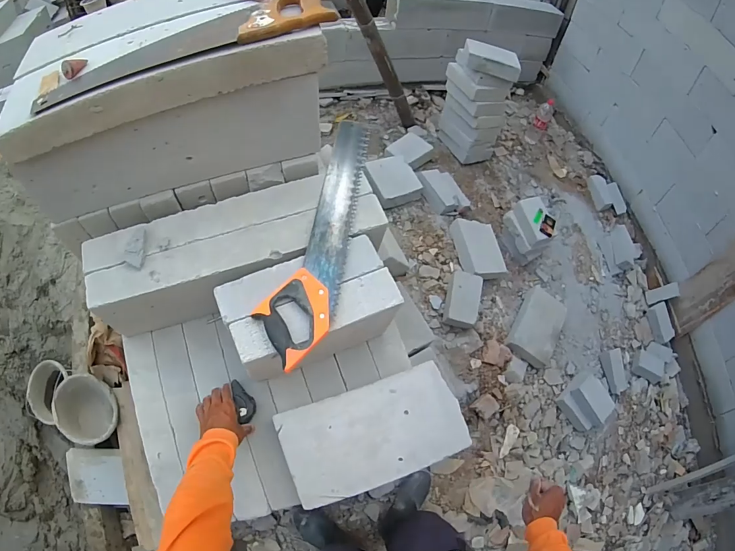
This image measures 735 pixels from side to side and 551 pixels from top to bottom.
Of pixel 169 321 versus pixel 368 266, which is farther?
pixel 169 321

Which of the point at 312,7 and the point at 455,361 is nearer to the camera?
the point at 312,7

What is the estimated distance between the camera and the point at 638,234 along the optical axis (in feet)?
6.467

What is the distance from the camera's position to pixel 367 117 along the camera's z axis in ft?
7.034

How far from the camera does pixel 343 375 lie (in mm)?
849

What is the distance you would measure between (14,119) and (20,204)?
1.426 metres

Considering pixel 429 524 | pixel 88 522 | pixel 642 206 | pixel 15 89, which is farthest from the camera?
pixel 642 206

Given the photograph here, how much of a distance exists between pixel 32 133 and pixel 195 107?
28.9 centimetres

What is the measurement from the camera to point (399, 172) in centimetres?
178.4

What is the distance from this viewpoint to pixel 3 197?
1354mm

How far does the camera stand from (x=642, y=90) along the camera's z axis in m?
1.684

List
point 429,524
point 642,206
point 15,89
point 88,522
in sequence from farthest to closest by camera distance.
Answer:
point 642,206, point 88,522, point 429,524, point 15,89

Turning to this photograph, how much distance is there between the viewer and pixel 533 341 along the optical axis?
1559mm

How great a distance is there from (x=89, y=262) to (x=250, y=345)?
359mm

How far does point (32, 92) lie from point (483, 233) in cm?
162.0

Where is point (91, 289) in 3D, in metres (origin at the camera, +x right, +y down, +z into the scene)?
(-0.502, 0.036, 0.621)

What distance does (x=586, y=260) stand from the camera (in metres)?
1.916

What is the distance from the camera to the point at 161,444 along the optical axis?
712 mm

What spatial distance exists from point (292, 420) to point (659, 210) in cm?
216.2

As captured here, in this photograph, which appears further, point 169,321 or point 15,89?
point 169,321

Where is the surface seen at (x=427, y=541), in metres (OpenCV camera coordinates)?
(0.136, 0.521, 0.666)

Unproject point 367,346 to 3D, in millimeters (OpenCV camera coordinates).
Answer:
(2, 155, 882)

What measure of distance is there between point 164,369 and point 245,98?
1.905ft
